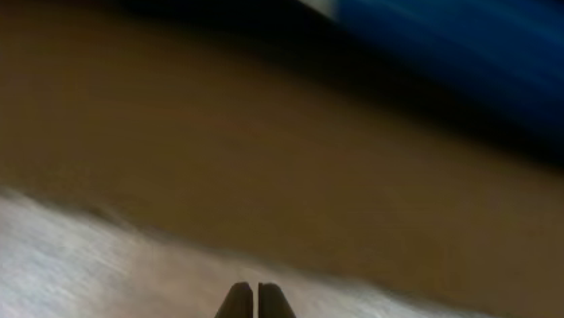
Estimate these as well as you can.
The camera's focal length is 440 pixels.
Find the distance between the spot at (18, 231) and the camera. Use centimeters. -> Approximately 20 centimeters.
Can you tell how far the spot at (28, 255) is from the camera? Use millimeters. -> I'd say 202 millimeters.
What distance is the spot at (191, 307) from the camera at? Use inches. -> Roughly 7 inches.
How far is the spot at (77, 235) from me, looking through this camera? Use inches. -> About 7 inches.
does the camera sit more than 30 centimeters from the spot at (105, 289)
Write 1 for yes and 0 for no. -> 0
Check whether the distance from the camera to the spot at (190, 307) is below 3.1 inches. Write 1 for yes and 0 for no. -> 0
